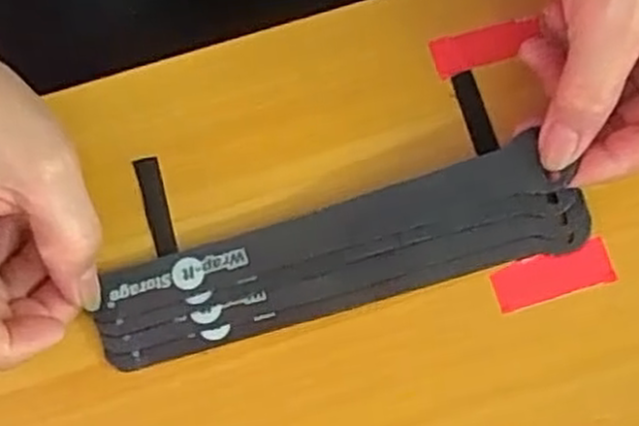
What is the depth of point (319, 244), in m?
0.301
